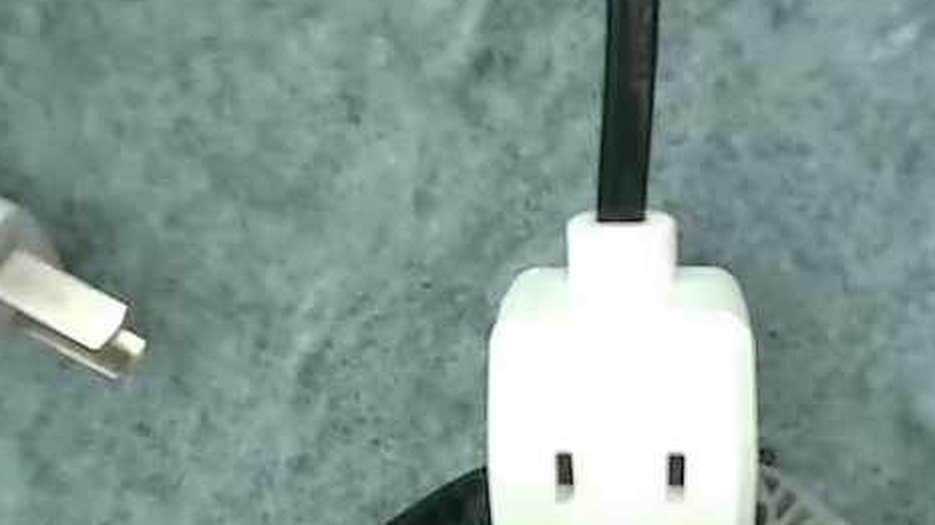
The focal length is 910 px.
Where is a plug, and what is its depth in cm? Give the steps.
Pixel: (622, 421)
Opposite edges: (487, 447), (757, 447)
Size in the image = 757 - 487 = 270 px
Physical size ≈ 3.1 cm
Depth = focal length × physical size / size in the image = 910 × 3.1 / 270 = 10.4 cm
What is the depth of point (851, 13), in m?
0.103
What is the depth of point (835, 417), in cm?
12.5
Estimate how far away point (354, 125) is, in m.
0.111
